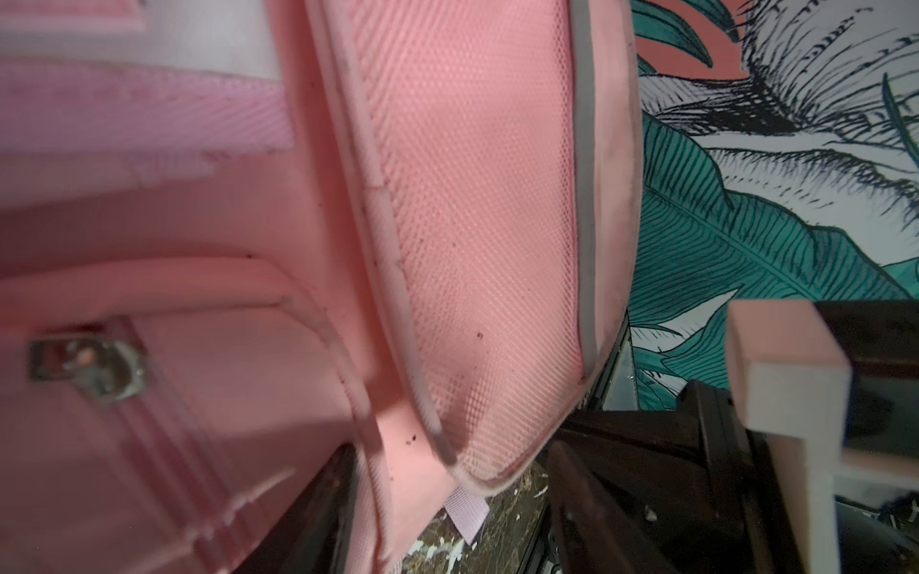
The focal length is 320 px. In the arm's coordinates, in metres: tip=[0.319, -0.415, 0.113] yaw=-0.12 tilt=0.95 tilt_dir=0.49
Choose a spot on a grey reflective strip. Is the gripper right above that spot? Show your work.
Grey reflective strip: pixel (588, 327)
Spot straight below the gripper: (437, 458)
Error right in the picture ≈ 0.083 m
Error up in the picture ≈ 0.030 m
Picture right, in the arm's axes = (cos(yaw), sin(yaw)) = (cos(-0.12), sin(-0.12)) = (0.993, -0.120)
Picture up, in the arm's axes = (-sin(yaw), cos(yaw)) = (0.120, 0.993)
Move = error right × picture right + error up × picture up = 0.083 × (0.993, -0.120) + 0.030 × (0.120, 0.993) = (0.086, 0.020) m
Goal = tip + move = (0.319, -0.415) + (0.086, 0.020) = (0.405, -0.395) m
Length of the move = √(0.086² + 0.020²) = 0.088 m
Lined up (within 0.02 m)? 0.088 ≥ 0.02, so no
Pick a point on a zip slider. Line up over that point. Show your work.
Zip slider: pixel (100, 363)
Spot straight below the gripper: (437, 458)
Error right in the picture ≈ -0.069 m
Error up in the picture ≈ 0.036 m
Picture right, in the arm's axes = (cos(yaw), sin(yaw)) = (cos(-0.12), sin(-0.12)) = (0.993, -0.120)
Picture up, in the arm's axes = (-sin(yaw), cos(yaw)) = (0.120, 0.993)
Move = error right × picture right + error up × picture up = -0.069 × (0.993, -0.120) + 0.036 × (0.120, 0.993) = (-0.064, 0.044) m
Goal = tip + move = (0.319, -0.415) + (-0.064, 0.044) = (0.255, -0.371) m
Length of the move = √((-0.064)² + 0.044²) = 0.078 m
Already lined up (within 0.02 m)? 0.078 ≥ 0.02, so no
